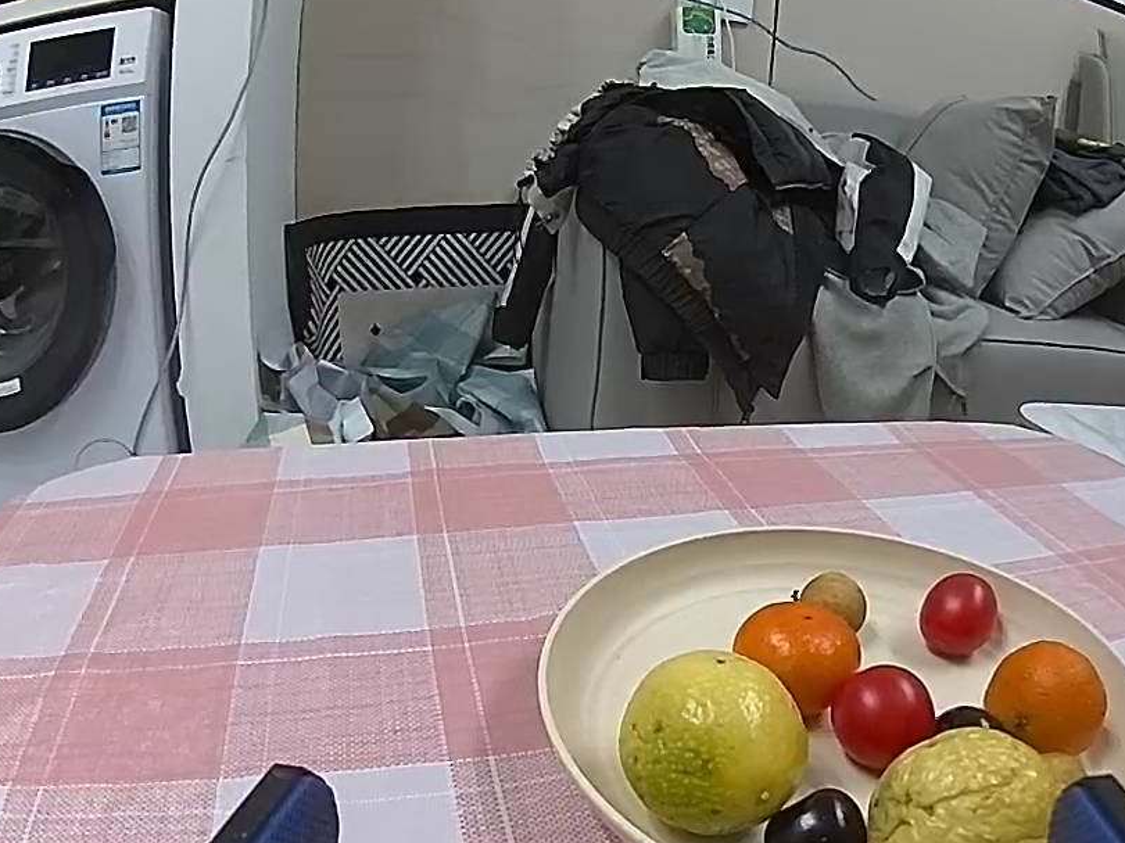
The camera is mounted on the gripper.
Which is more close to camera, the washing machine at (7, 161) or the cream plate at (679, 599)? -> the cream plate
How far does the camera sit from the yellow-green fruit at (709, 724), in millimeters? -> about 201 millimeters
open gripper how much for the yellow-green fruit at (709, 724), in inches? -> about 1.8 inches
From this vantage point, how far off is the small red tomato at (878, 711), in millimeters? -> about 239 millimeters
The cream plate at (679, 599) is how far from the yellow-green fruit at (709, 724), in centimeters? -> about 11.4 centimeters
